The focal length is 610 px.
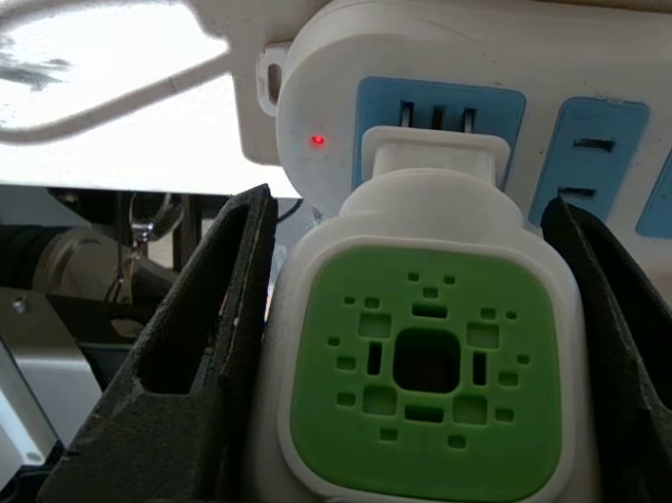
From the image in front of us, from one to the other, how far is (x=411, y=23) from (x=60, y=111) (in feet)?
0.34

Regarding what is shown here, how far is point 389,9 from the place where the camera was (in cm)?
12.5

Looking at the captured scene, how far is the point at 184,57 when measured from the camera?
15.4 centimetres

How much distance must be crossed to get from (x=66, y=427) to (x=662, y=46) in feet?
1.35

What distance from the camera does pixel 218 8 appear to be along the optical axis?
14.2 cm

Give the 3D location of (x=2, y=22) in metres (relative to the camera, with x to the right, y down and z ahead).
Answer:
(-0.082, -0.057, 0.151)

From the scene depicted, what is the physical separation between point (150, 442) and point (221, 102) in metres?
0.11

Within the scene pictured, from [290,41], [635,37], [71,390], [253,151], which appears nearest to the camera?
[635,37]

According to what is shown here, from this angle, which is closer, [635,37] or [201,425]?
[201,425]

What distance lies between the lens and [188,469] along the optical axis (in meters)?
0.07

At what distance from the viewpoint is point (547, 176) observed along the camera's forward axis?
134 mm

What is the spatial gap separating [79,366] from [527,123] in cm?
33.0

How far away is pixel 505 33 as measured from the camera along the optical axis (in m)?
0.12

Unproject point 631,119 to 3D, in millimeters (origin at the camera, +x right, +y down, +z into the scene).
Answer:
(62, -28, 124)

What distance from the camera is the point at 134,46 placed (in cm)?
15.3

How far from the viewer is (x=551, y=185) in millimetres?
136

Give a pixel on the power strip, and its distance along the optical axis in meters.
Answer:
[600,65], 0.118 meters

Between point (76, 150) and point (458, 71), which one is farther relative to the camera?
point (76, 150)
